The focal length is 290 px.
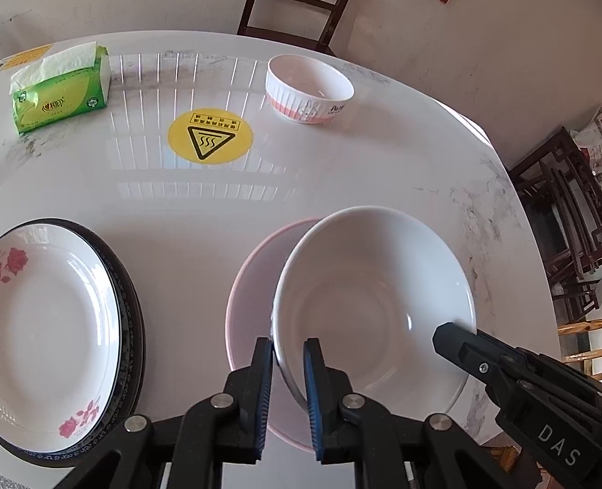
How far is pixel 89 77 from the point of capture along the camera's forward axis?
21.8 cm

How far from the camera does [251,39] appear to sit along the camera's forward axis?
44.9cm

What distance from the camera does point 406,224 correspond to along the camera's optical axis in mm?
147

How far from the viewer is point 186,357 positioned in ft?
0.632

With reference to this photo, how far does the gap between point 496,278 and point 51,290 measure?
551 mm

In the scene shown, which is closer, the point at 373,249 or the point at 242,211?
the point at 373,249

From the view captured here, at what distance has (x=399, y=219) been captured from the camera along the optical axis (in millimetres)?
146

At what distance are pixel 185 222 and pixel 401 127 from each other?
15.78 inches

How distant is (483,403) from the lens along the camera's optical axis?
0.266 meters

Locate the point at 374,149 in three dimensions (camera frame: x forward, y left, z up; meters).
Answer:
(0.385, -0.106, 0.138)

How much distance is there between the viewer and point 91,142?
0.243m

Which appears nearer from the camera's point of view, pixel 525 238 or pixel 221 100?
pixel 221 100

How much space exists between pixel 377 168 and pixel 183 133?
250 millimetres

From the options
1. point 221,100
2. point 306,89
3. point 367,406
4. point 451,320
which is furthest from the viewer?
point 306,89

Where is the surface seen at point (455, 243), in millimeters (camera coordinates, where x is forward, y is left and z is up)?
(361, -220, 5)

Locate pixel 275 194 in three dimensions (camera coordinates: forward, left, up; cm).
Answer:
(28.8, 2.6, 5.1)

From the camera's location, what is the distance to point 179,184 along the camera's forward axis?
25.7cm

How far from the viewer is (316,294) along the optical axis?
15.5 centimetres

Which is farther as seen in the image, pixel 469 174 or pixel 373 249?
pixel 469 174

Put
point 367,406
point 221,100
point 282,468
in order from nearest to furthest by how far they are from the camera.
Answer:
point 367,406 < point 282,468 < point 221,100

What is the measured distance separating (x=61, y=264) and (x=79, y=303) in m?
0.036

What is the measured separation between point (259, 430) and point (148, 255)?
0.644 feet

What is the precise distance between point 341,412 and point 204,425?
0.039 m
